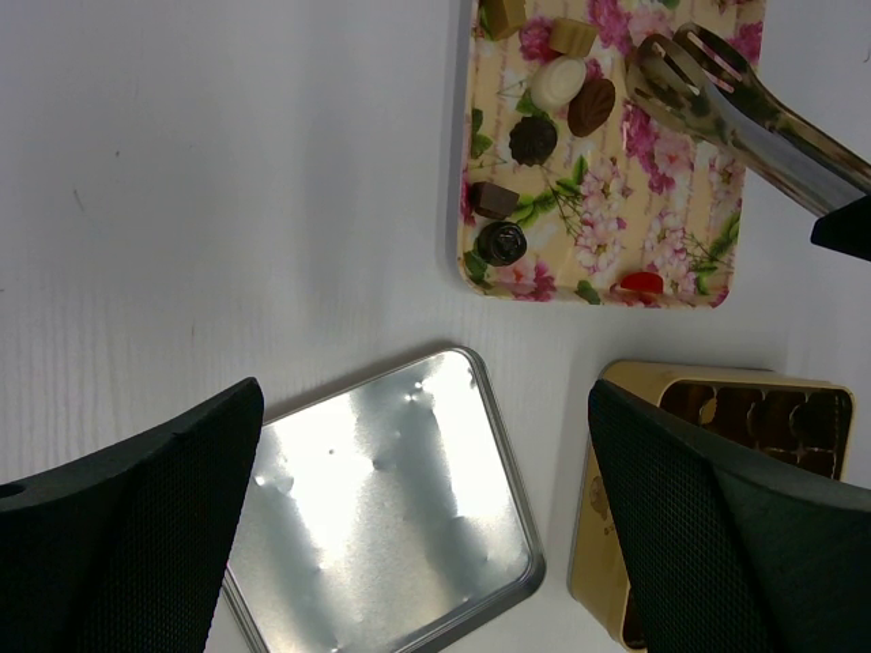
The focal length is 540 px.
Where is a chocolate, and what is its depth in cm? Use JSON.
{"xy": [534, 136], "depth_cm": 32.1}
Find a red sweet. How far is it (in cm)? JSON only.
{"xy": [643, 282], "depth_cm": 36.1}
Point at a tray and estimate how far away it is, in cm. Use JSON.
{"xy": [630, 197], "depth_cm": 35.6}
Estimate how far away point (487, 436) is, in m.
0.343
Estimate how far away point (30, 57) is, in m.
0.242
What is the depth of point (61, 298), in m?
0.257
